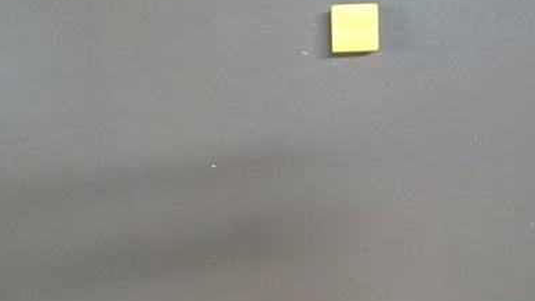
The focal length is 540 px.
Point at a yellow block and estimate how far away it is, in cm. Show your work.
Pixel: (355, 21)
Edges: (355, 4), (355, 53)
Apparent span = 53 - 4 = 49 px
Physical span ≈ 5.1 cm
Distance = focal length × physical span / apparent span = 540 × 5.1 / 49 = 56.2 cm
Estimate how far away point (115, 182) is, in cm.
65.0
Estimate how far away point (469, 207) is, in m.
0.642
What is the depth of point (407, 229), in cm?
64.9
